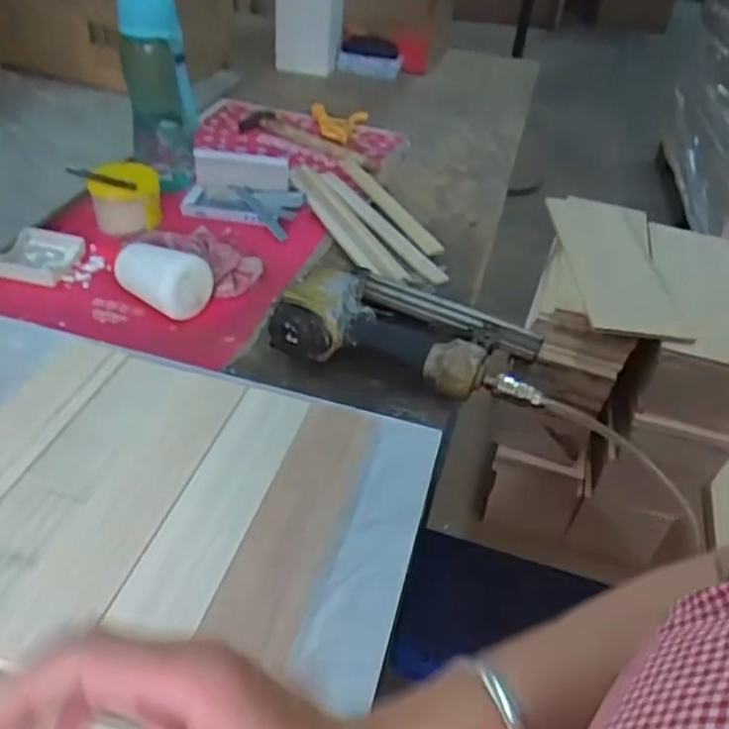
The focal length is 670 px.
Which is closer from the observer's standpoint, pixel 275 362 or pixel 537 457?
pixel 275 362

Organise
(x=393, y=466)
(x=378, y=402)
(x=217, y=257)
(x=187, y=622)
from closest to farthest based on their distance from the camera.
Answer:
(x=187, y=622), (x=393, y=466), (x=378, y=402), (x=217, y=257)

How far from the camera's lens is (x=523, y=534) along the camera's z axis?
811 mm

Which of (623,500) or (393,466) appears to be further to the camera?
(623,500)

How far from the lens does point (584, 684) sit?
0.28 m

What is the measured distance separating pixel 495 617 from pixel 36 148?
850mm

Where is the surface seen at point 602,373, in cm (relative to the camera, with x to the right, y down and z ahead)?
(24.3, 1.0, 68.1)

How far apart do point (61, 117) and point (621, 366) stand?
87.5 centimetres

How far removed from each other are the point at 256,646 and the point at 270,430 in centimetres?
17.5

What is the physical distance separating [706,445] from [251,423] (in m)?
0.47

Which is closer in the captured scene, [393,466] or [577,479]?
[393,466]

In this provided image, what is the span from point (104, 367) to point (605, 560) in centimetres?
60.0

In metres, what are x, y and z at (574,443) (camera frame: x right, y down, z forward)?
(0.227, 0.085, 0.719)

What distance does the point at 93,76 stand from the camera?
1098mm

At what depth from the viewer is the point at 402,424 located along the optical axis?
0.57m

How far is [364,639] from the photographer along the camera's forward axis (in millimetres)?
425

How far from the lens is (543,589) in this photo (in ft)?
2.61

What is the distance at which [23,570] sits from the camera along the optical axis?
1.417ft

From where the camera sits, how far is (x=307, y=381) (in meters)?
0.62

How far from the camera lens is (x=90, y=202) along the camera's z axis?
30.64 inches

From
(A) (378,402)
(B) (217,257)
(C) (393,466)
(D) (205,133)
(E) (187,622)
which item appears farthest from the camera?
(D) (205,133)

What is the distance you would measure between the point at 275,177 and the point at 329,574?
592mm

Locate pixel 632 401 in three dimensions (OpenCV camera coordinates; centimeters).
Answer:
(27.8, 3.8, 69.0)
